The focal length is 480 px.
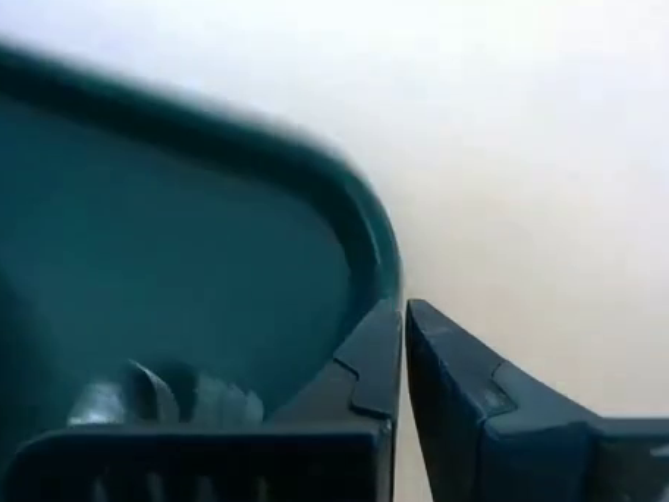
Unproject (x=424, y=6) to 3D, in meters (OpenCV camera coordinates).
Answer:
(0.049, -0.132, 0.249)

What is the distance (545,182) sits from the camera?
225mm

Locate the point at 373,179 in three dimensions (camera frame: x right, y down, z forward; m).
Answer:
(0.019, -0.035, 0.232)

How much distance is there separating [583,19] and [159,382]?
10.92 inches

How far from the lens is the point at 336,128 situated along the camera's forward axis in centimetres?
24.0

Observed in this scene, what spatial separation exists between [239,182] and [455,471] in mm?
190

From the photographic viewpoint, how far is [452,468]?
0.072m

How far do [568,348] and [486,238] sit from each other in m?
0.063

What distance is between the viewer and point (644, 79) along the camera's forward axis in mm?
230

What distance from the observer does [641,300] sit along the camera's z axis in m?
0.210

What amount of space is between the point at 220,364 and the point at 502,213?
0.149 meters

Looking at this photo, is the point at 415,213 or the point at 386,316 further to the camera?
the point at 415,213

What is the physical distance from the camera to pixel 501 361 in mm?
73

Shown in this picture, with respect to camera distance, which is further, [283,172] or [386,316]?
[283,172]

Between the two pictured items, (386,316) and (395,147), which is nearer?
(386,316)

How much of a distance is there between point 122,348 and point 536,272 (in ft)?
0.635

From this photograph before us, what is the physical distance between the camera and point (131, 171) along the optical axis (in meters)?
0.243

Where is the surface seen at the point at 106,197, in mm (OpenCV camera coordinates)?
(-113, -27, 242)

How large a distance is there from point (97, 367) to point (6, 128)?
0.139 m

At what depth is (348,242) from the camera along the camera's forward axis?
22.3 cm

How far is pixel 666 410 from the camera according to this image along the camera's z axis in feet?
0.657
